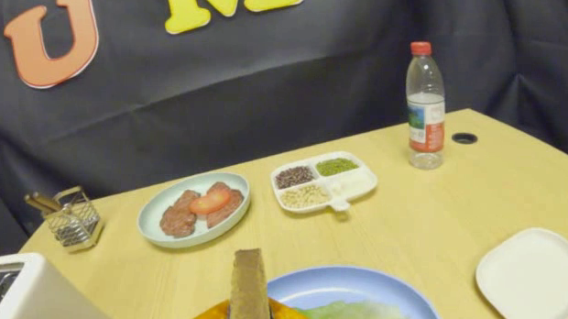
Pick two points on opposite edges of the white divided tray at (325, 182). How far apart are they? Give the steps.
Physical size ≈ 16.4 cm
Edges: (275, 197), (373, 173)
Size in pixels = √((373 − 275)² + (197 − 173)²) = 101 px
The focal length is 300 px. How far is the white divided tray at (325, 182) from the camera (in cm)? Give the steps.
Distance from the camera = focal length × physical size / size in pixels = 300 × 16.4 / 101 = 48.7 cm
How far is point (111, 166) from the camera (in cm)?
73.2
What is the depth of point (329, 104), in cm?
72.8
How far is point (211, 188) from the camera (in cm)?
53.1
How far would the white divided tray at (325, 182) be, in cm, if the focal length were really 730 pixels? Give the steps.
Distance from the camera = focal length × physical size / size in pixels = 730 × 16.4 / 101 = 118.5 cm
